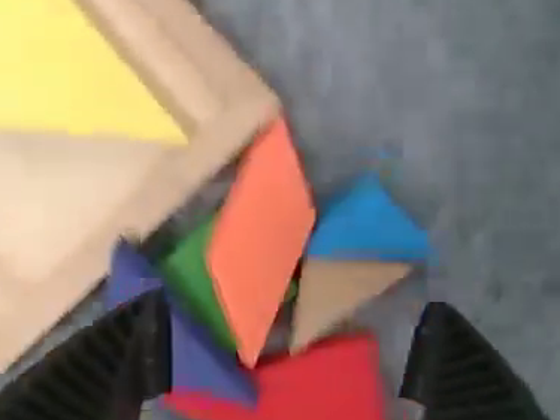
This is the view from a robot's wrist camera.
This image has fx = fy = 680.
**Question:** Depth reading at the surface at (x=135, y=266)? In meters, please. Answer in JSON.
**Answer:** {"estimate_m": 0.183}

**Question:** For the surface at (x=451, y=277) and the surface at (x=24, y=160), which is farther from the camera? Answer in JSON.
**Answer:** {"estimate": "surface at (x=451, y=277)"}

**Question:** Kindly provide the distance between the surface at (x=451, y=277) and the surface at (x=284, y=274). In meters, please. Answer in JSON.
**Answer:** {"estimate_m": 0.063}

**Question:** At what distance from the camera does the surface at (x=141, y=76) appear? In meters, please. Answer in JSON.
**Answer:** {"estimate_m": 0.178}

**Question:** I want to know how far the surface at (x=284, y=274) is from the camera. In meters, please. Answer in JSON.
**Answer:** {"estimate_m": 0.199}

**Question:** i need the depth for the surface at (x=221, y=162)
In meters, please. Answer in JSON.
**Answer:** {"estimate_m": 0.190}

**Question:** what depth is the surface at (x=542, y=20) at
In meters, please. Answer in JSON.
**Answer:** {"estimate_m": 0.212}

